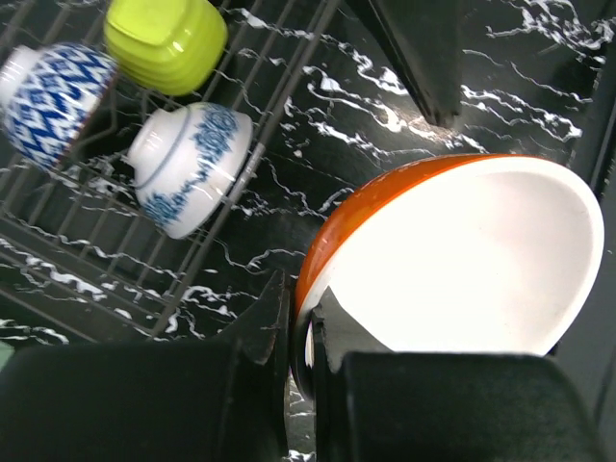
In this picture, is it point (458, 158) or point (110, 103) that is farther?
point (110, 103)

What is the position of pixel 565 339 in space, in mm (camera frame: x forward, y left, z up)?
(347, -239, -98)

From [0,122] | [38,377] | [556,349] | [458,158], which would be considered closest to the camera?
[38,377]

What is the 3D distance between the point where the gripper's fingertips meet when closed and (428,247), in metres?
0.056

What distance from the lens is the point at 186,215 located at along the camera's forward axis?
268 mm

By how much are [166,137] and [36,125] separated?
0.334ft

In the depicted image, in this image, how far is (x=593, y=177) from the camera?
1.208 feet

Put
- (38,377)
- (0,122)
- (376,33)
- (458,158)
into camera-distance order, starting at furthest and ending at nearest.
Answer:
(0,122) > (376,33) > (458,158) > (38,377)

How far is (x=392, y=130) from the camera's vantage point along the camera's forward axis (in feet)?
1.234

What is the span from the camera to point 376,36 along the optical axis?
0.131 meters

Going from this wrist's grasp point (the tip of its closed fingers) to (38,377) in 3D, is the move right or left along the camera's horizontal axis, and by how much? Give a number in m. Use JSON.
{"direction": "left", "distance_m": 0.021}

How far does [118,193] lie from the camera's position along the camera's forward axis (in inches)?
14.59

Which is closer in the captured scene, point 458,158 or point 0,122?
point 458,158

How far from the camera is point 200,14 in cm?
33.0

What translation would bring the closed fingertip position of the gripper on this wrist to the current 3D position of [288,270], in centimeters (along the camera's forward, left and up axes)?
(21.0, 1.8, -1.5)

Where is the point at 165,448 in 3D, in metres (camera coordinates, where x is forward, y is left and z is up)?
(0.029, 0.011, -0.017)

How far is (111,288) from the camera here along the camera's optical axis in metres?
0.359

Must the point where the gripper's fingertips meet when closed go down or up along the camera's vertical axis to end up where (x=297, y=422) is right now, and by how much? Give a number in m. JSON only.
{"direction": "down", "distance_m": 0.153}

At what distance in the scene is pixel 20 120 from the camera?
272mm

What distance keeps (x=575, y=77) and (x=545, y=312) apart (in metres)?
0.352

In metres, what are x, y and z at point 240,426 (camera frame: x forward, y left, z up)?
(0.053, 0.010, -0.027)

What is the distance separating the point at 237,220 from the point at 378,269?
23.0 cm

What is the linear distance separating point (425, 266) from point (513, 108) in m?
0.301

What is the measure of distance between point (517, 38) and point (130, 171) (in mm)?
422

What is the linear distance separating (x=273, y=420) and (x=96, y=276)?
13.70 inches

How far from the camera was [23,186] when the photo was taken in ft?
1.222

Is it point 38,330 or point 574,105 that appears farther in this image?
point 574,105
